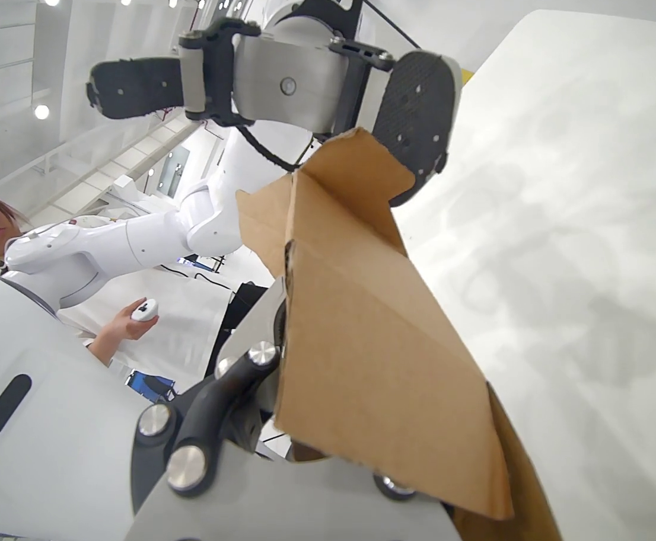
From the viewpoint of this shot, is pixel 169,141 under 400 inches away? yep
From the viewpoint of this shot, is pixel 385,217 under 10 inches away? yep
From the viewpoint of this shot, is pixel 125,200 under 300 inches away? yep
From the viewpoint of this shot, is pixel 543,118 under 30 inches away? yep
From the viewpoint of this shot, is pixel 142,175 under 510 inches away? yep
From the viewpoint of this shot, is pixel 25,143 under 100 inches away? nope
